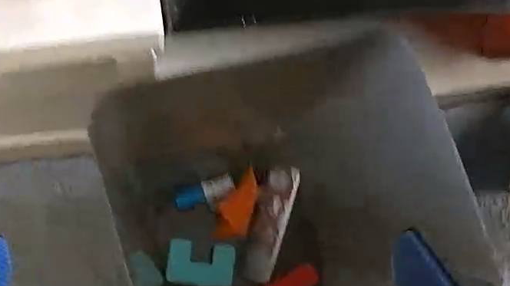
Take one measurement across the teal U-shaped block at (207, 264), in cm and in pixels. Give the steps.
Real span ≈ 3.2 cm
Edges: (166, 260), (234, 268)
Span in the image = sqrt((234 - 166)^2 + (268 - 260)^2) = 68 px
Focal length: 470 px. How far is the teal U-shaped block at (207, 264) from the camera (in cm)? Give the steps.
Distance from the camera = focal length * real span / span in the image = 470 * 3.2 / 68 = 22.1 cm
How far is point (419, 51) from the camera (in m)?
0.462
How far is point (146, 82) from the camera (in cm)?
24.3
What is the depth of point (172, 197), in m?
0.224
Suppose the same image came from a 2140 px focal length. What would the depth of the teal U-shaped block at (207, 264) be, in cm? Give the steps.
Distance from the camera = focal length * real span / span in the image = 2140 * 3.2 / 68 = 100.7 cm
